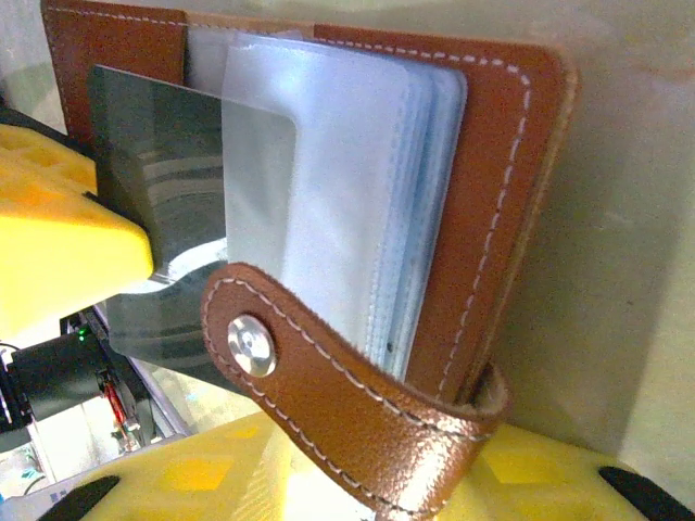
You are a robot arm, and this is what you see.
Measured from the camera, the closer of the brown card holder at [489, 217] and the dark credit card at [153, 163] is the brown card holder.
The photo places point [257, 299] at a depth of 6.4 centimeters.
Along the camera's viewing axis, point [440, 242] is 6.4 centimeters out.
